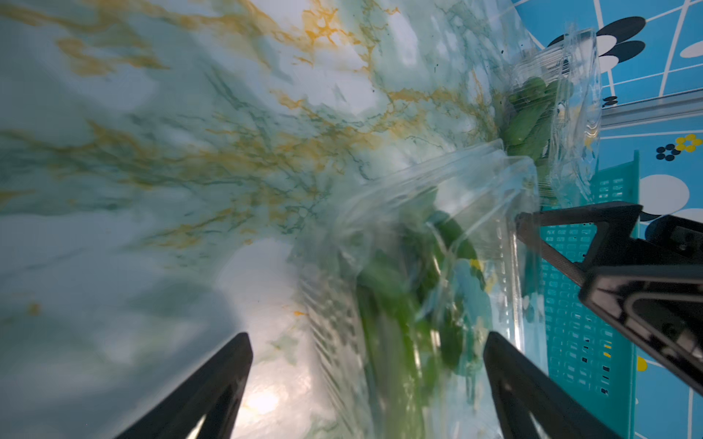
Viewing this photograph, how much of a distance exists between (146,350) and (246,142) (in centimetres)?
8.0

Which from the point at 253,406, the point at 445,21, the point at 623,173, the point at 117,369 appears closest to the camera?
the point at 117,369

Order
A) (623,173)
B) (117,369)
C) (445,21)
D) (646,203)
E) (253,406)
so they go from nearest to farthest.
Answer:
1. (117,369)
2. (253,406)
3. (445,21)
4. (623,173)
5. (646,203)

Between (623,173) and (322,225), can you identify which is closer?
(322,225)

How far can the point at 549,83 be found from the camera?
0.890ft

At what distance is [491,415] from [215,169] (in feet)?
0.693

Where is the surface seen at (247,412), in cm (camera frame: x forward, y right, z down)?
(10.8, -5.1, 8.5)

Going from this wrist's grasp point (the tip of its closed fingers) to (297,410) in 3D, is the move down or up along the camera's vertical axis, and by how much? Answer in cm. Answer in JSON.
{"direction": "down", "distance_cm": 4.6}

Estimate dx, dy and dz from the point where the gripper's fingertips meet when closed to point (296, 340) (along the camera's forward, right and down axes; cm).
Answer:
(2.7, -3.3, 1.2)

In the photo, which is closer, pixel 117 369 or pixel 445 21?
pixel 117 369

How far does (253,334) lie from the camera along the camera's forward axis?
10.9 cm

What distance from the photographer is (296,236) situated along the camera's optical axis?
4.78 inches

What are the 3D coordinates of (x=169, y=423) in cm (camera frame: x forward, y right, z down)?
(5.8, -4.6, 4.8)

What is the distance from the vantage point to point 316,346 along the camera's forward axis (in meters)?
0.130

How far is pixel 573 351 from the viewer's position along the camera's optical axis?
0.270 m

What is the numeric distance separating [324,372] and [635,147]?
76.4cm

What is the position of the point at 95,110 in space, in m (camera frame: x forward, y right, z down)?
(0.077, -0.084, -0.028)

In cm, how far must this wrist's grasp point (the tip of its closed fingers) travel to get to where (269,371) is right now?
5.2

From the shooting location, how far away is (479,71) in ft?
0.808

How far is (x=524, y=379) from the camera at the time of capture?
72mm

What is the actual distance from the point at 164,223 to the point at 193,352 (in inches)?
1.89

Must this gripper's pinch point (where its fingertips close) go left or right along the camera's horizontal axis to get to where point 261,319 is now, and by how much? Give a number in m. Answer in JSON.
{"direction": "left", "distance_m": 0.046}

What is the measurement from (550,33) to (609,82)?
20.6cm

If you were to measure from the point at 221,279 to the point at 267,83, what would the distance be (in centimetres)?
8.2

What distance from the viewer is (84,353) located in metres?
0.076

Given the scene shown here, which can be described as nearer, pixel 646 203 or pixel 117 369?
pixel 117 369

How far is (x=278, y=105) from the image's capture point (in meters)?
0.115
